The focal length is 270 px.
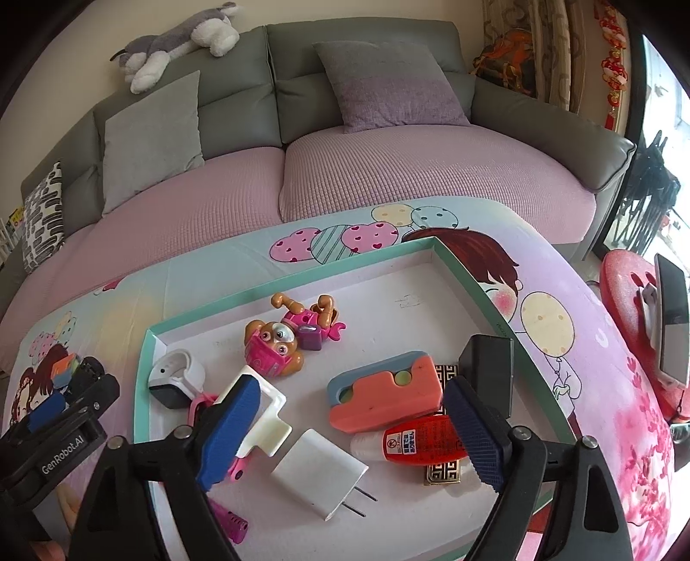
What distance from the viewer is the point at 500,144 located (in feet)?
1.70

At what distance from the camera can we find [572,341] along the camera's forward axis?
171 millimetres

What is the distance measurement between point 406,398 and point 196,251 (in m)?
0.33

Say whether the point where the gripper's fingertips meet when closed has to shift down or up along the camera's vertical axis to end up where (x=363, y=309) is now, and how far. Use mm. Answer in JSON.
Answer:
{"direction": "up", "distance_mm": 33}

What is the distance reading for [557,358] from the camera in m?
0.17

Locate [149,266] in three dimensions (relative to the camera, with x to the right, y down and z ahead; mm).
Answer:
(-327, -63, 339)

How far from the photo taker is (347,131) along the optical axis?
0.60m

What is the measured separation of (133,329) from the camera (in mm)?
237

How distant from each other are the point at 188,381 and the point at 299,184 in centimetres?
39.7

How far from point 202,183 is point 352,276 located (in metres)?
0.50

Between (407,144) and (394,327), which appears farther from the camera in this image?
(407,144)

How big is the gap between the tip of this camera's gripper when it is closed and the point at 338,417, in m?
0.04

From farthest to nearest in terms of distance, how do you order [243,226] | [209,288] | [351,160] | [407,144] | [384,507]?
[407,144] > [351,160] > [243,226] > [209,288] > [384,507]

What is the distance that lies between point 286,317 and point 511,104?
1.01 meters

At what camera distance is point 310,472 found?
124mm

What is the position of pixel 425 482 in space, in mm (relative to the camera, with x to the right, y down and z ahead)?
(45, 106, 128)

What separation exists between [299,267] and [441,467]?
22.0 centimetres

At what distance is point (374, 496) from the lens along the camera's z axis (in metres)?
0.13

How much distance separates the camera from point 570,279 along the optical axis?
218mm

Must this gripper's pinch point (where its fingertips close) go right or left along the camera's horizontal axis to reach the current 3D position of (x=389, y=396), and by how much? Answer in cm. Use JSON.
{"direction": "right", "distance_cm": 2.2}

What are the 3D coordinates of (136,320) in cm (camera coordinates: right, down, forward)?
(-25.8, 1.9, 24.4)

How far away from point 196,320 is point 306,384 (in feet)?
0.39

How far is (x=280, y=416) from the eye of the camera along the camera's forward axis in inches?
6.75

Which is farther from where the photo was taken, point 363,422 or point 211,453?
point 363,422

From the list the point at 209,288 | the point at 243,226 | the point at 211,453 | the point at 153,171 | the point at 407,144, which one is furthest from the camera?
the point at 153,171

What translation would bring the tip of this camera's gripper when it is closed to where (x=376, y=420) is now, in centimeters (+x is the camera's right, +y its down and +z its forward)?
(1.4, 3.0, 1.4)

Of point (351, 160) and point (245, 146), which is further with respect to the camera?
point (245, 146)
